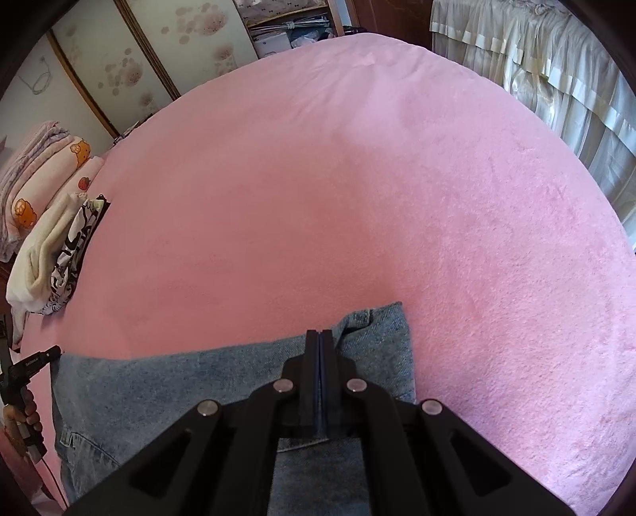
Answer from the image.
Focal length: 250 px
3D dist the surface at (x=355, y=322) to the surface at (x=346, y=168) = 15 cm.
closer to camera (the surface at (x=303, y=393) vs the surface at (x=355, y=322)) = The surface at (x=303, y=393).
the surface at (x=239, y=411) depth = 7 cm.
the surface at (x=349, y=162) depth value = 21 cm.
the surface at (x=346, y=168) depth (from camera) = 21 cm.
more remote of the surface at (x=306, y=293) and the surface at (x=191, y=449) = The surface at (x=306, y=293).
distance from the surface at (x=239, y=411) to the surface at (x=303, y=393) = 2 cm.
